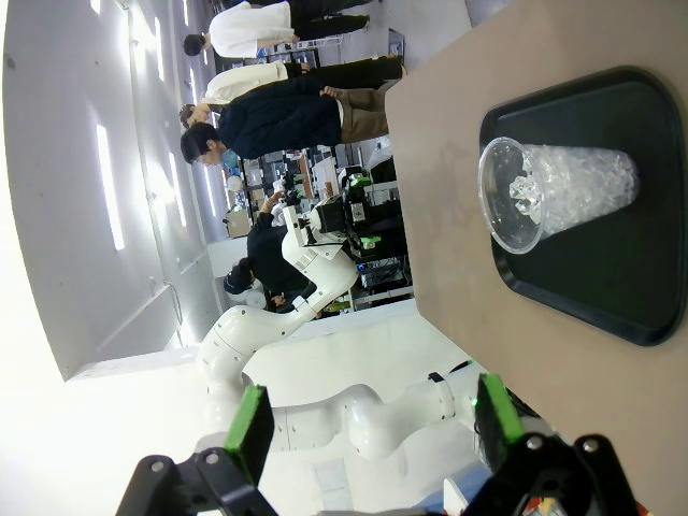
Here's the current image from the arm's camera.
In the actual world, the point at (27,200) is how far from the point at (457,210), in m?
roughly 2.484 meters
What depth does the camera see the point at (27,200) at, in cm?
roughly 189.9 centimeters
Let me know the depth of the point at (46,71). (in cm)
roughly 210.4 centimeters
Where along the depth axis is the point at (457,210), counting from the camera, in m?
roughly 0.819 meters
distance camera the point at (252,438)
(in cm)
roughly 11.4 centimeters
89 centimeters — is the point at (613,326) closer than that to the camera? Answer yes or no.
yes
